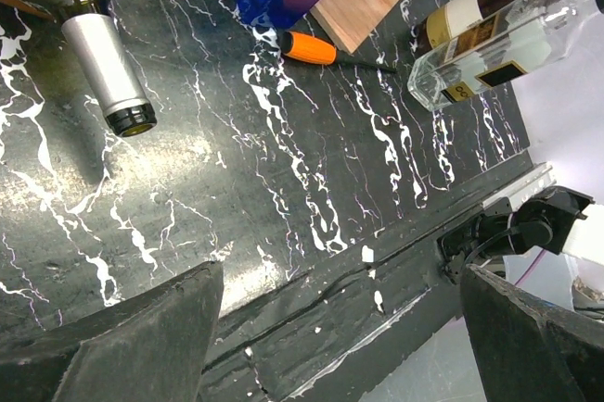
### Supposing the image were spun a quarter turn four times, would the bottle near (521,39) lie to the right or left of the orange-handled screwdriver near (302,47)?
right

### Relative to the gripper in the camera image, which side does the orange-handled screwdriver near (302,47) leave unoccupied, right or left?
right

